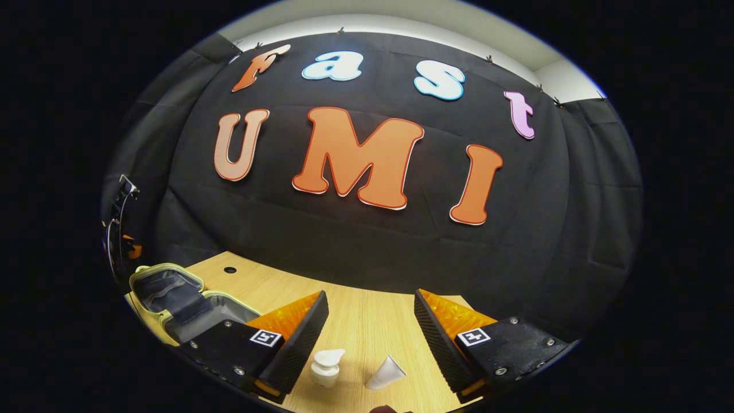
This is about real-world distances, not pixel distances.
Between the spot at (262, 176) and the spot at (328, 318), the distance is 22.7 inches.
The image puts the spot at (331, 139) at a depth of 21.4 inches.
The depth of the spot at (262, 176) is 22.5 inches.
Seen from the camera, the spot at (324, 138) lies further off than the spot at (328, 318) by about 2.8 inches.
The camera's distance to the spot at (399, 159) comes out to 21.6 inches.
The spot at (460, 84) and the spot at (324, 138) sit about 22.9 inches from each other.
